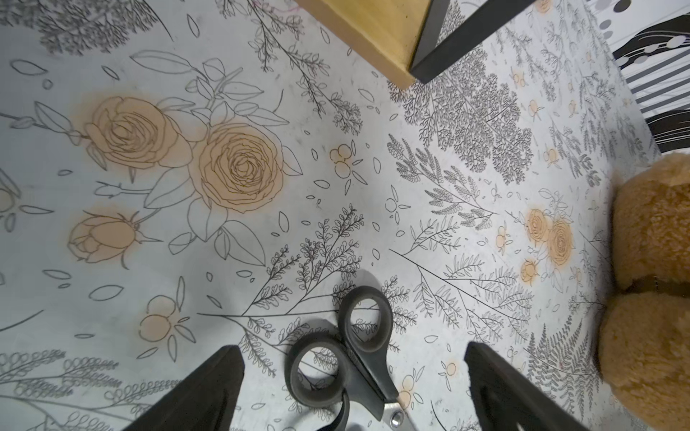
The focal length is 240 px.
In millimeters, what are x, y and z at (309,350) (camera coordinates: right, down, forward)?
(-20, 65, 126)

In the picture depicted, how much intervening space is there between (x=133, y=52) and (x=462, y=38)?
13.9 cm

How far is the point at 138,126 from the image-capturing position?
9.8 cm

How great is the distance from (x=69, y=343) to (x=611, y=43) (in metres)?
0.53

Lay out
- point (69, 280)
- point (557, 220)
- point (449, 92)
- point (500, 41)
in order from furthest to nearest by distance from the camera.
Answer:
point (557, 220) > point (500, 41) > point (449, 92) > point (69, 280)

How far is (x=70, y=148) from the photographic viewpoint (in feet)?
0.29

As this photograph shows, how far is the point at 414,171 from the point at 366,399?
127 millimetres

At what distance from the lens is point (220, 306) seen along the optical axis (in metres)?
0.11

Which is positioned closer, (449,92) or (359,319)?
(359,319)

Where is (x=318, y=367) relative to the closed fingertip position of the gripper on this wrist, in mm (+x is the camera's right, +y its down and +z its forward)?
(-16, 24, 32)

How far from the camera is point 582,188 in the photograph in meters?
0.25

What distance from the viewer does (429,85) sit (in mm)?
164

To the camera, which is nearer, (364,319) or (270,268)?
(270,268)

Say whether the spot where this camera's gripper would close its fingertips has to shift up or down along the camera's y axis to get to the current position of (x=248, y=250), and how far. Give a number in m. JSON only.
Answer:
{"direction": "up", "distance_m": 0.036}

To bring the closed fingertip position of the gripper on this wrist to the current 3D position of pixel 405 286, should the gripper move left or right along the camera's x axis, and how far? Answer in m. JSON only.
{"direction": "right", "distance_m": 0.035}

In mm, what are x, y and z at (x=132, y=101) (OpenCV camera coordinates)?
(-87, -43, 97)

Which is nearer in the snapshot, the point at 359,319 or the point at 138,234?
the point at 138,234

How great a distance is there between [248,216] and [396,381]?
12.6 cm

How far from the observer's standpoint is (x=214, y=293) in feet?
0.35

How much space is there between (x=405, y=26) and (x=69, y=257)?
0.613 ft

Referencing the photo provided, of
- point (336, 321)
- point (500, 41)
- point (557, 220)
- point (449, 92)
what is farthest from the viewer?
point (557, 220)

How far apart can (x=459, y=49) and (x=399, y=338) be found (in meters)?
0.15

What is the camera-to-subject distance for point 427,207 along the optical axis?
0.531ft

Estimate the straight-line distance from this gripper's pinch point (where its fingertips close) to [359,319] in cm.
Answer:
4.4

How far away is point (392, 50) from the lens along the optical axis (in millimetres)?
138

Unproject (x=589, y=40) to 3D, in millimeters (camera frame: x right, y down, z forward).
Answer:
(260, -179, 263)

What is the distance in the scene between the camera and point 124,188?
95 mm
